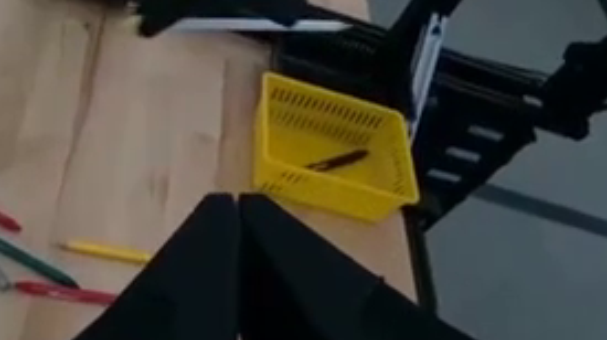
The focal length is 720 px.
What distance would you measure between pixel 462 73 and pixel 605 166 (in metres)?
1.833

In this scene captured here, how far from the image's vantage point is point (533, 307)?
2.017m

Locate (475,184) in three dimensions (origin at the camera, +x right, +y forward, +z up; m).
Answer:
(0.224, 1.015, -0.017)

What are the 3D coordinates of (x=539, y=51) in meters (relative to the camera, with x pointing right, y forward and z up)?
(0.899, 2.937, 0.466)

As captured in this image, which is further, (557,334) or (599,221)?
(599,221)

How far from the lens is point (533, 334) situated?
196.0 cm

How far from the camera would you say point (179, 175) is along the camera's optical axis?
648mm

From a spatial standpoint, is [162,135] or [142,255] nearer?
[142,255]

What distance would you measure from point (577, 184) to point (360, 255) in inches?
76.45

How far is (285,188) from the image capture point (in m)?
0.673

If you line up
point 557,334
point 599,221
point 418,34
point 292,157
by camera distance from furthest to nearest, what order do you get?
point 599,221
point 557,334
point 418,34
point 292,157

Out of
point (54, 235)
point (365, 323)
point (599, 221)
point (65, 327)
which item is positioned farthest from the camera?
point (599, 221)

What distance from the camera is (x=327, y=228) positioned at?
0.694m

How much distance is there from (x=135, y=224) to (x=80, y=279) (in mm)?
73

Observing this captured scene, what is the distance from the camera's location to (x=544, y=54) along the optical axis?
2.954 metres

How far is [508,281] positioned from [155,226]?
1.598 meters

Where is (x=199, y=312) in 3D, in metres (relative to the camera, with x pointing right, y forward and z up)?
(-0.010, 0.069, -0.014)

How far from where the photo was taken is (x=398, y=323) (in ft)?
0.229

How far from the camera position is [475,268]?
2.013m

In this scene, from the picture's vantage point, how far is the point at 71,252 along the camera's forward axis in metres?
0.551

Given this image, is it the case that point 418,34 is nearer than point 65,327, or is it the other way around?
point 65,327

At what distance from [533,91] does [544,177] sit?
1496mm

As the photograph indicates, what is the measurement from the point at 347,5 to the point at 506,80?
223mm
